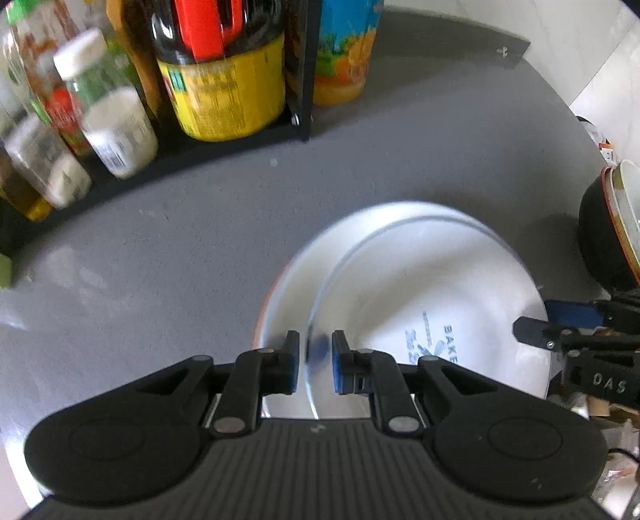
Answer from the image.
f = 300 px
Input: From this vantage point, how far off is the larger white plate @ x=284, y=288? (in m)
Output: 0.155
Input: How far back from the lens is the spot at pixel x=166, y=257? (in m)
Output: 0.210
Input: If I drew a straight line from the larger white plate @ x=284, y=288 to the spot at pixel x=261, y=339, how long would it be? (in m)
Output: 0.030
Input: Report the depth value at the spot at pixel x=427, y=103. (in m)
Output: 0.295
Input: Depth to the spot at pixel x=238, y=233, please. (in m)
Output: 0.221
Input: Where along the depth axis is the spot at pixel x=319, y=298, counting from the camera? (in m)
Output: 0.156
